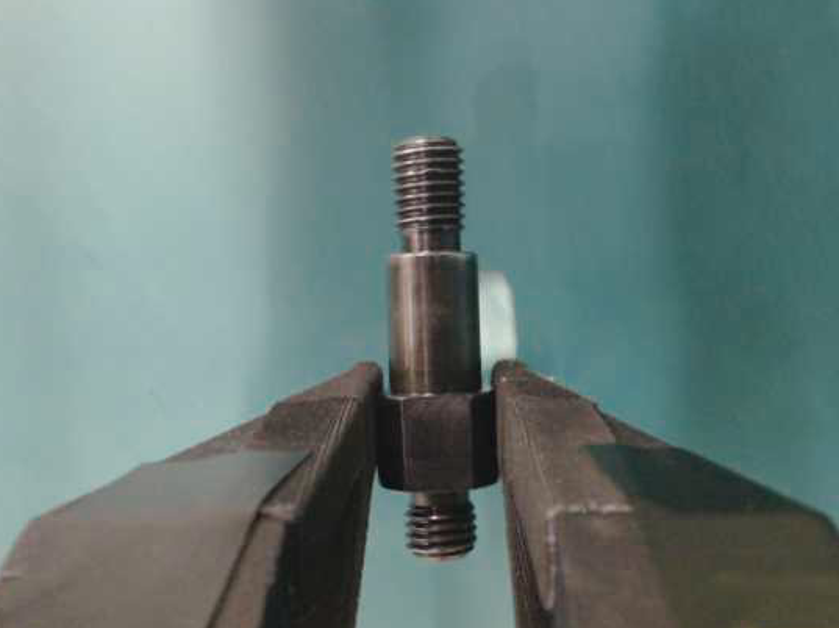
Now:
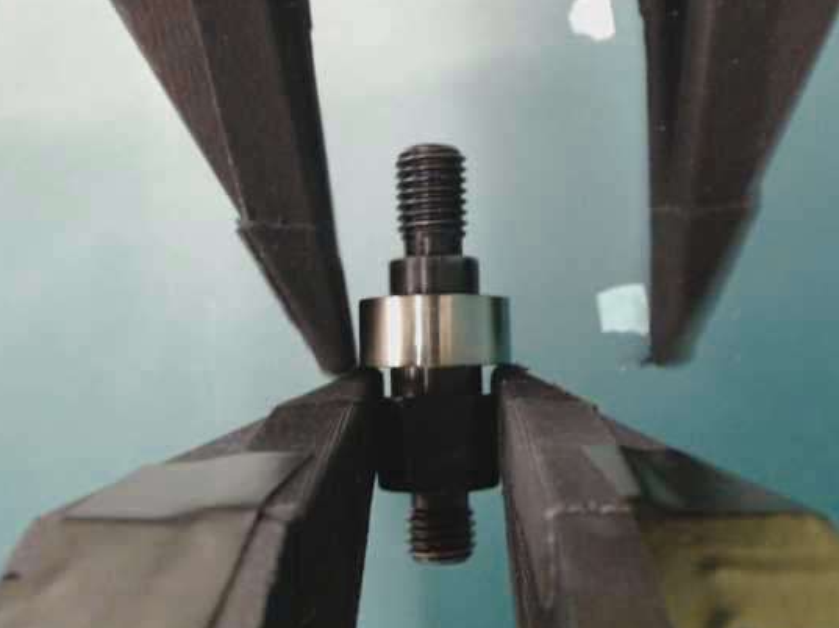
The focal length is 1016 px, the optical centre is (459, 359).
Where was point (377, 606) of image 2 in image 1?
[157, 254]
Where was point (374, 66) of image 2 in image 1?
out of view
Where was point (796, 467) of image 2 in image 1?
[616, 86]
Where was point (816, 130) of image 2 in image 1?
out of view
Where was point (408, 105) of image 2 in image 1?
out of view
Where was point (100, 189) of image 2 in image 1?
out of view
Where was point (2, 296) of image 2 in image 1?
out of view
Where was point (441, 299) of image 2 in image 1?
moved
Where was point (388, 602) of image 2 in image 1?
[168, 248]
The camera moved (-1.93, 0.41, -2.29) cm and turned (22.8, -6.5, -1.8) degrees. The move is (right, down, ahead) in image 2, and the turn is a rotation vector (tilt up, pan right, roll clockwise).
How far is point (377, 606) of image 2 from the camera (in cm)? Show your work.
Same point in image 1: (157, 254)
Lens distortion: small
Corrected for the turn = (157, 254) rotated by (-22.8, 6.5, 1.8) degrees = (268, 657)
Shift in x = 268 - 377 = -109 px
Pixels from centre = 268 - 459 = -191 px
Depth = (focal length * move right - pixels from centre * move ahead) / shift = (1016 * (-1.93) - (-191) * (-2.29)) / (-109) = (-1960.88 - 437.39) / (-109) = -2398.27 / (-109) = 22.0 cm
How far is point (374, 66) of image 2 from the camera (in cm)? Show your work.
Same point in image 1: out of view, so can't triangulate
Depth by eye: about 27.5 cm
